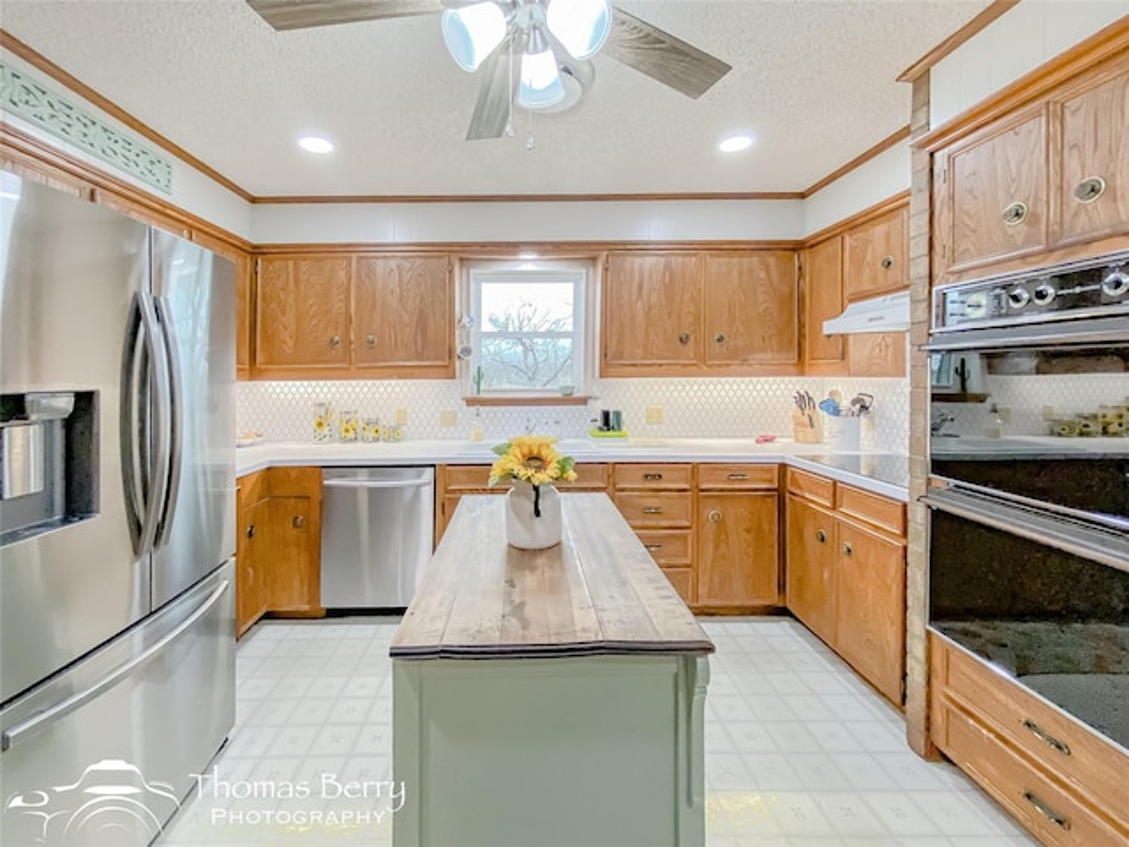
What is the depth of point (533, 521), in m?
1.703
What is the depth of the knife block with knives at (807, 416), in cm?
382.0
